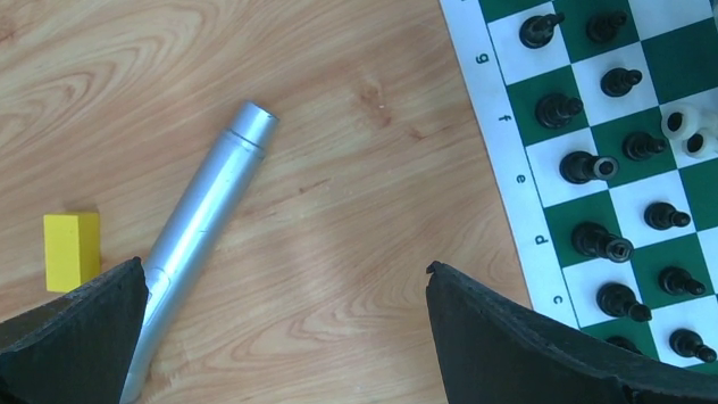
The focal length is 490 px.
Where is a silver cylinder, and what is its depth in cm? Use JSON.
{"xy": [183, 248], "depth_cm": 29.3}
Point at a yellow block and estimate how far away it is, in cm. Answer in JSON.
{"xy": [72, 235], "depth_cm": 31.0}
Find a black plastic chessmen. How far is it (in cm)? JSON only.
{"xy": [601, 244], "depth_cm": 25.7}
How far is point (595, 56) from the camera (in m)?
0.27
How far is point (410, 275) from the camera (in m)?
0.30
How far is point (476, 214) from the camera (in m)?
0.29
